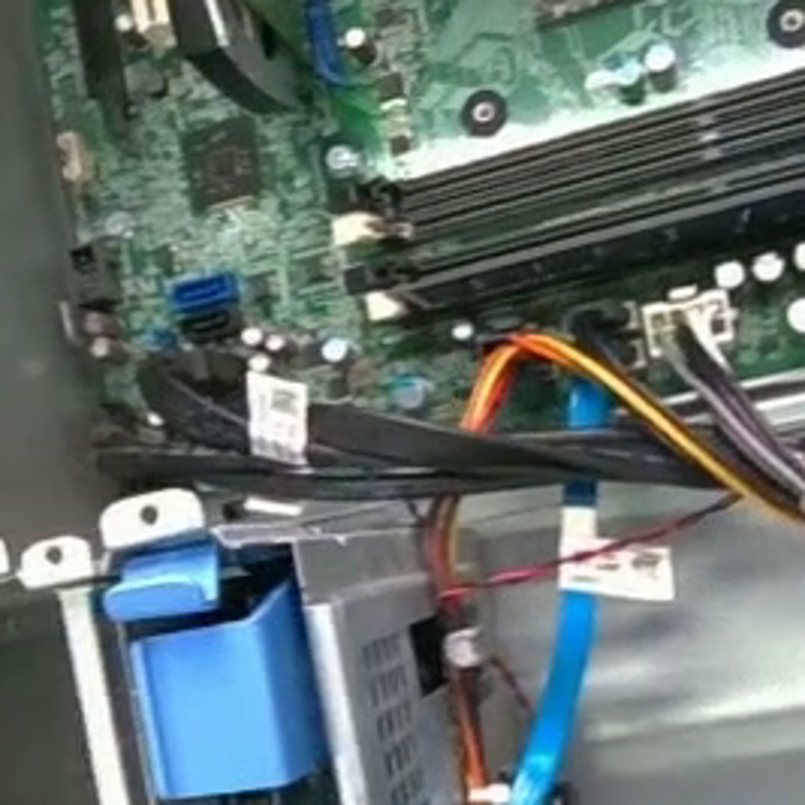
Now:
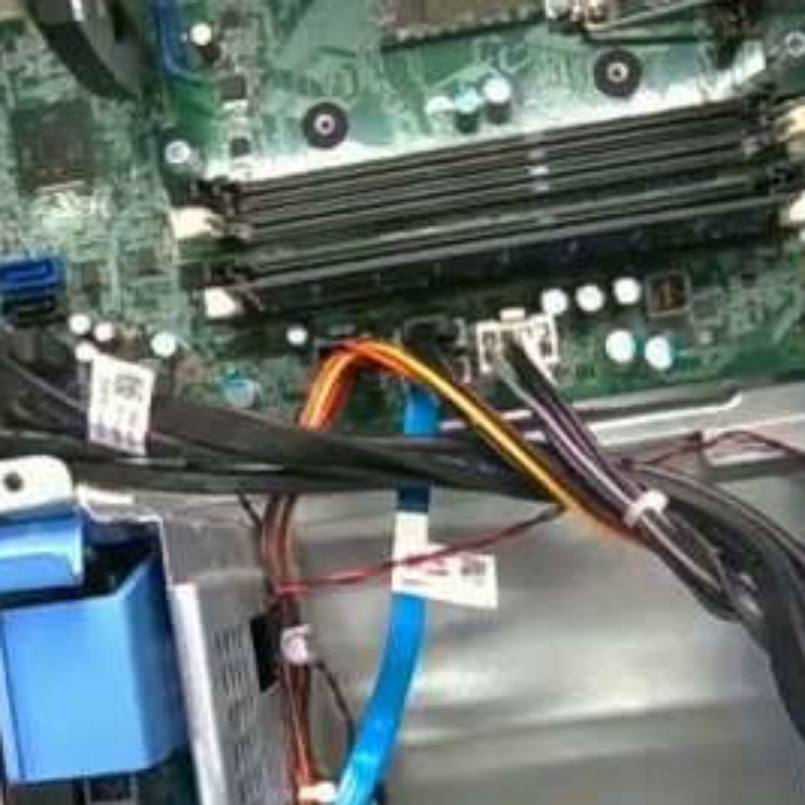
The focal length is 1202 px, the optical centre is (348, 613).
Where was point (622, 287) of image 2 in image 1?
[804, 252]
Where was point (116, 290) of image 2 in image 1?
[286, 300]
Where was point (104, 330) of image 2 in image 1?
[275, 340]
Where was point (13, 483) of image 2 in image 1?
[149, 516]
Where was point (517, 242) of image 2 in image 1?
[685, 216]
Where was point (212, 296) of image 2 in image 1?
[373, 300]
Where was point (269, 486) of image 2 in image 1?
[430, 489]
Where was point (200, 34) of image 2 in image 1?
[354, 38]
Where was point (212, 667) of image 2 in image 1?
[354, 683]
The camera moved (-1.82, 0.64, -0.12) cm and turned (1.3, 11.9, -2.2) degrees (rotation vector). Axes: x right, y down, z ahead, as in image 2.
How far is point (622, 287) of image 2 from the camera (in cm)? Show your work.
Same point in image 1: (804, 252)
Lens distortion: small
With the camera's turn undone = (804, 252) rotated by (-1.3, -11.9, 2.2) degrees = (546, 312)
Shift in x = 546 - 622 = -76 px
Pixels from centre = 546 - 348 = 198 px
Depth = (focal length * move right - pixels from centre * move ahead) / shift = (1202 * (-1.82) - 198 * (-0.12)) / (-76) = (-2187.64 - (-23.76)) / (-76) = -2163.88 / (-76) = 28.5 cm
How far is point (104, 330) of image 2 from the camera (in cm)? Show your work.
Same point in image 1: (275, 340)
Lens distortion: small
With the camera's turn undone = (275, 340) rotated by (-1.3, -11.9, 2.2) degrees = (29, 352)
Shift in x = 29 - 104 = -75 px
Pixels from centre = 29 - 348 = -319 px
Depth = (focal length * move right - pixels from centre * move ahead) / shift = (1202 * (-1.82) - (-319) * (-0.12)) / (-75) = (-2187.64 - 38.28) / (-75) = -2225.92 / (-75) = 29.7 cm
